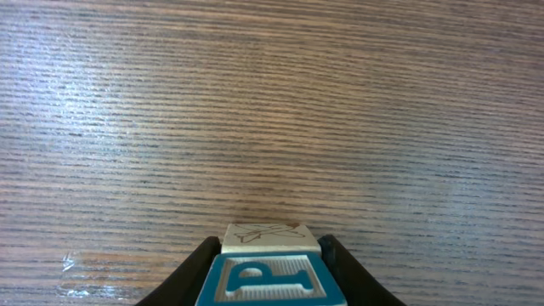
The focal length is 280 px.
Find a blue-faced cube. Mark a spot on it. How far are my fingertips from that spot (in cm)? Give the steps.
Where the fingertips would meet: at (270, 251), depth ≈ 9.5 cm
Blue-faced cube: at (253, 279), depth ≈ 6.5 cm
Ahead = object depth - fingertip depth = 6.5 - 9.5 = -3.0 cm
Right of the fingertips ≈ -0.4 cm
Down from the fingertips ≈ -0.4 cm
Total distance = sqrt(ahead^2 + right^2 + down^2) = sqrt((-3.0)^2 + (-0.4)^2 + (-0.4)^2) = 3.1 cm
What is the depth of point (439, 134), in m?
0.117
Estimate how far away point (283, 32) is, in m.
0.111
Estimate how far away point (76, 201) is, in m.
0.106
